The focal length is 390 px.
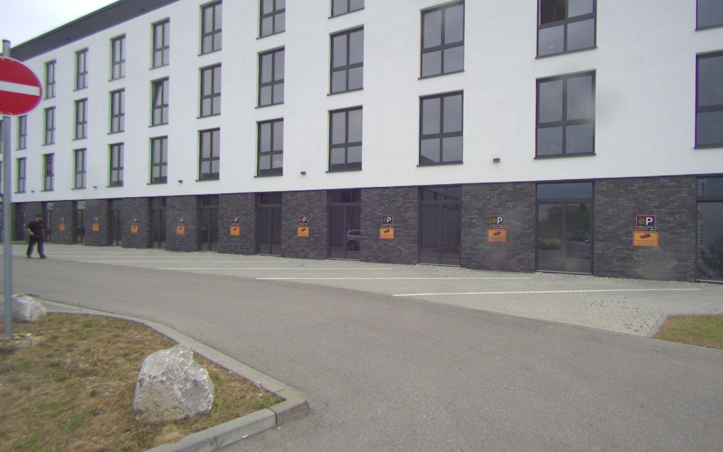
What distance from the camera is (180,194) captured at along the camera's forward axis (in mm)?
21176

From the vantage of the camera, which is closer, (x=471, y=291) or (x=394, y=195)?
(x=471, y=291)

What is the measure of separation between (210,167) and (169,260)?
24.1 feet

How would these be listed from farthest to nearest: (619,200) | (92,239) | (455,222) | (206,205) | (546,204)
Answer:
(92,239)
(206,205)
(455,222)
(546,204)
(619,200)

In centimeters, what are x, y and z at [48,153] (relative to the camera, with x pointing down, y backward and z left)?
(-498, -2815, 2223)

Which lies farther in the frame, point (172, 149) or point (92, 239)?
point (92, 239)

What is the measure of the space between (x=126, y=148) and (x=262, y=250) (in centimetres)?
1191

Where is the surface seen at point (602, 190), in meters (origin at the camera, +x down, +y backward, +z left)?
(-1.04, -11.81, -7.32)

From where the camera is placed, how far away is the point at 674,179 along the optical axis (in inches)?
432

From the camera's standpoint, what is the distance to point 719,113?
1084cm

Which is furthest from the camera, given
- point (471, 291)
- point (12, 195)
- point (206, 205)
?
point (12, 195)

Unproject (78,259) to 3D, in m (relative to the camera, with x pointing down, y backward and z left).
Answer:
(1.18, -14.33, 10.24)

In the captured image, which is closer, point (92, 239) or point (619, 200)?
point (619, 200)

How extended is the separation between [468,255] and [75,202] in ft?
87.5

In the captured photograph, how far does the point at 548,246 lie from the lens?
12881 millimetres

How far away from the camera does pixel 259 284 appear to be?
367 inches

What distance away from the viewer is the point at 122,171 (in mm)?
23669

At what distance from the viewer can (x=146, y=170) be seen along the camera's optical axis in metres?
22.6

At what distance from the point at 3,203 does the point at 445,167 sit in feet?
117

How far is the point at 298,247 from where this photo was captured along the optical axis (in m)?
17.3

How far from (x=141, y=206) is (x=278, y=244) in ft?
32.5

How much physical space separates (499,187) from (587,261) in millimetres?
3492

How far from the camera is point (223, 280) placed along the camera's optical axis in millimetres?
9688
